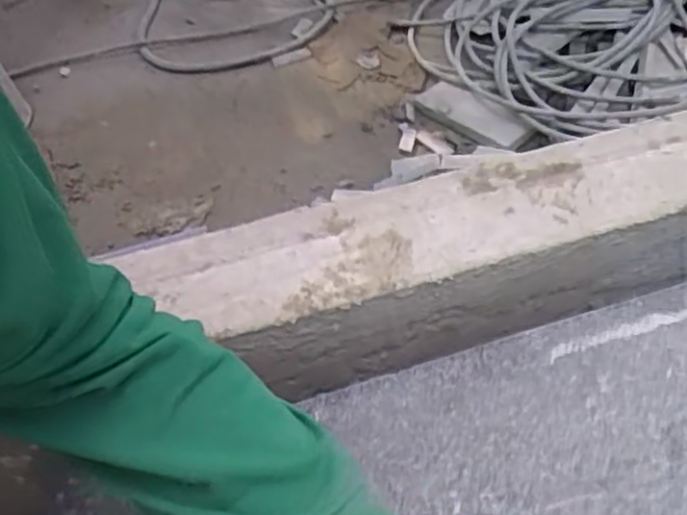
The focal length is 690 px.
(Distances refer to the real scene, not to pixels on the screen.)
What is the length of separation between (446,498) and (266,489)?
18.5cm

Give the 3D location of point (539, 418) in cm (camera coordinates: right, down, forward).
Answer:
(13.6, 11.1, 47.3)

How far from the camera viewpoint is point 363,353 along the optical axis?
60.8 centimetres

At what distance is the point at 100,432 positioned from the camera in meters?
0.303

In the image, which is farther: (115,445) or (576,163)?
(576,163)

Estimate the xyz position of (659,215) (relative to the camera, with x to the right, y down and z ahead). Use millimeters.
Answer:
(266, -36, 564)

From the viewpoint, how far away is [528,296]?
1.931ft

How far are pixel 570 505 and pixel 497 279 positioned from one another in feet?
0.630

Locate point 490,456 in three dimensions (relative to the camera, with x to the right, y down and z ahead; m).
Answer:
(0.099, 0.134, 0.462)

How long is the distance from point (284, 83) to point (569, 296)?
0.621m

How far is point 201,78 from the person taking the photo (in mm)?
1112

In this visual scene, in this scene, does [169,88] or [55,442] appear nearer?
[55,442]

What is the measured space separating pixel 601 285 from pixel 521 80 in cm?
43.1

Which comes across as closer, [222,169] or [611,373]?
[611,373]

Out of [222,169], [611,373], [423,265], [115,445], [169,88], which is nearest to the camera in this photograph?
[115,445]

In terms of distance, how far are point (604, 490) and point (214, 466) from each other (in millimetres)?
266

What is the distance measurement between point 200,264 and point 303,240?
90mm

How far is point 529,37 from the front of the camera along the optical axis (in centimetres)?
99.1

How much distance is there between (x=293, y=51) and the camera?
3.631 ft

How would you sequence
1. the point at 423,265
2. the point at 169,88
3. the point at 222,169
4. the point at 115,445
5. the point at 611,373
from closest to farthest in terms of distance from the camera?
the point at 115,445, the point at 611,373, the point at 423,265, the point at 222,169, the point at 169,88

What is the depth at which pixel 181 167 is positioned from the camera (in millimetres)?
986

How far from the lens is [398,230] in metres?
0.583

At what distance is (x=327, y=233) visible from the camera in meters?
0.596
